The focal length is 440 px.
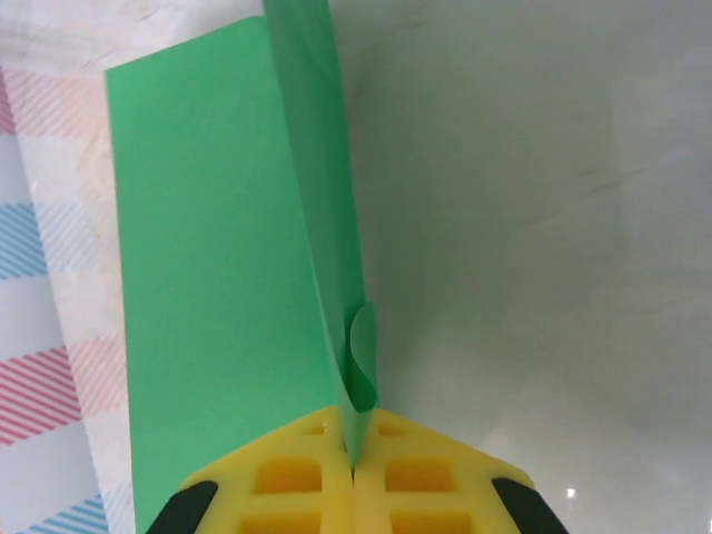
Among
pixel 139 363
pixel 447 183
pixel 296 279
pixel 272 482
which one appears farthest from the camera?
pixel 139 363

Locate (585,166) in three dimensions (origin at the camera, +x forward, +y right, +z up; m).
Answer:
(0.093, 0.051, 0.022)

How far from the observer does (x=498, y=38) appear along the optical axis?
102mm

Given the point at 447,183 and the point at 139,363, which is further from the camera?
the point at 139,363

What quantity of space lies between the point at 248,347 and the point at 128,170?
0.090 metres

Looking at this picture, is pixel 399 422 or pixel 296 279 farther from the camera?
pixel 296 279

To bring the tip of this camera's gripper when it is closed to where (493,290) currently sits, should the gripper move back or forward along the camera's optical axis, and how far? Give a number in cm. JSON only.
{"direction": "forward", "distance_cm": 2.0}

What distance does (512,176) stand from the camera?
105 millimetres

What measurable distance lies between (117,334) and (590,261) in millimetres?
338

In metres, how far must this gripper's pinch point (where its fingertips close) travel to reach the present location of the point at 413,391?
0.047

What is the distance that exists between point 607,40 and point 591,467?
0.310ft

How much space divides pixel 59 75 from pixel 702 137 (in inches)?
16.19

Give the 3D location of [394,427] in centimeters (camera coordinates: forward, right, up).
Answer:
(8.0, 0.8, -2.9)

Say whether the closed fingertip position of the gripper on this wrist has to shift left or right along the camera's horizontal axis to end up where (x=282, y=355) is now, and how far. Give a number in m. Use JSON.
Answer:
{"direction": "left", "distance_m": 0.024}

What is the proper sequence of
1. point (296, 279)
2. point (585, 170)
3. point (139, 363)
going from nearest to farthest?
1. point (585, 170)
2. point (296, 279)
3. point (139, 363)

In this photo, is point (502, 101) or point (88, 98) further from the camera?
point (88, 98)

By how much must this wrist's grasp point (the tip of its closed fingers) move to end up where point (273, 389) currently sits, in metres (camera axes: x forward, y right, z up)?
(0.060, -0.028, -0.007)

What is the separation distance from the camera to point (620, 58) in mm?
86

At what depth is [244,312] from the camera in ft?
0.511

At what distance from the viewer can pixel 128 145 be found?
17.6 centimetres

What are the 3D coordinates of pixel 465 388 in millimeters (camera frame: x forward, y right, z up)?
(123, 33, -34)

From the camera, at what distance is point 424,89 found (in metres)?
0.118

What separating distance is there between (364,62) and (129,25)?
0.592 ft

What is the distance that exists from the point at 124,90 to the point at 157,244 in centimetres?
6.4

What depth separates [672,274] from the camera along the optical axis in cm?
8.6

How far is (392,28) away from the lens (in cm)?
12.2

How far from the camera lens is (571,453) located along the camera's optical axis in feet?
0.343
